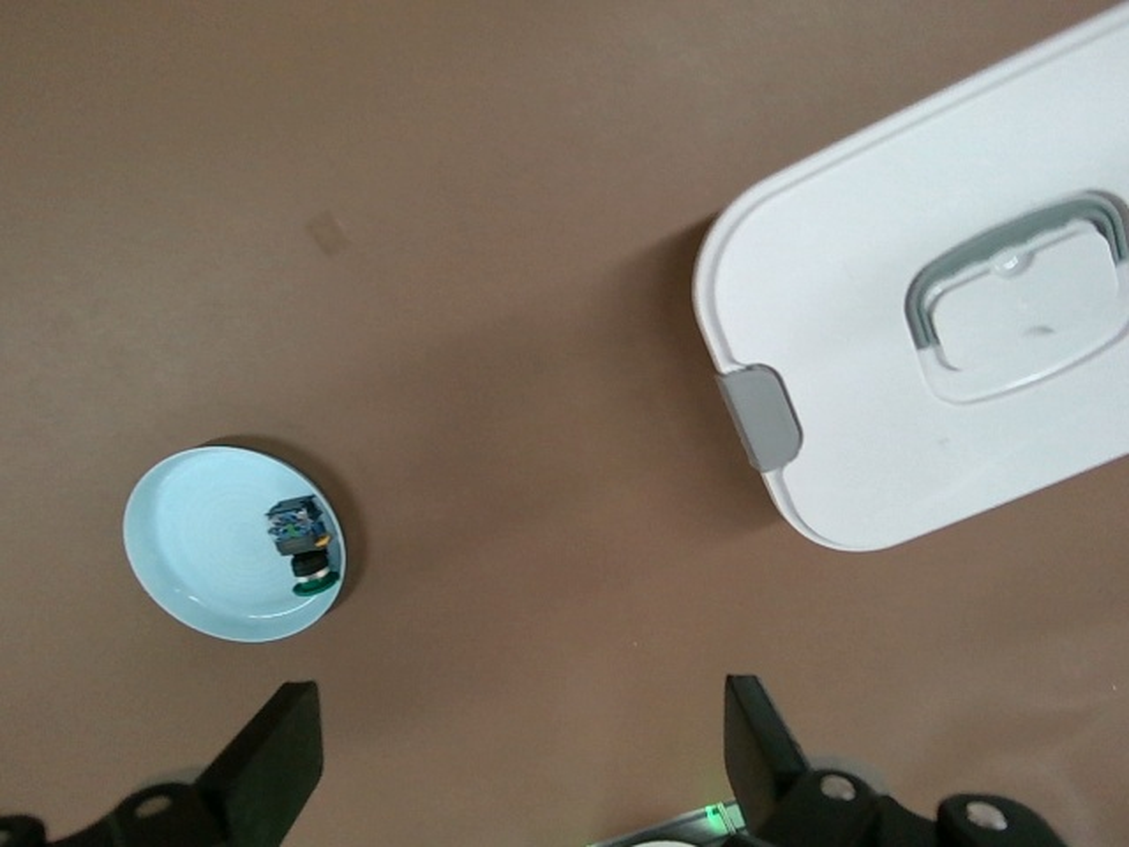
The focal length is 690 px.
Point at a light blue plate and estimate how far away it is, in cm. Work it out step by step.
Location: (201, 554)
Opposite edges: (132, 492), (336, 594)
Span in the image = √((336 − 132)² + (594 − 492)²) = 228 px
Actual span ≈ 18.5 cm
Distance = focal length × actual span / span in the image = 690 × 18.5 / 228 = 56.0 cm
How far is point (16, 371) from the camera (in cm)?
54.5
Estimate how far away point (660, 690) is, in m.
0.642
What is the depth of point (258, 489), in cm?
57.3
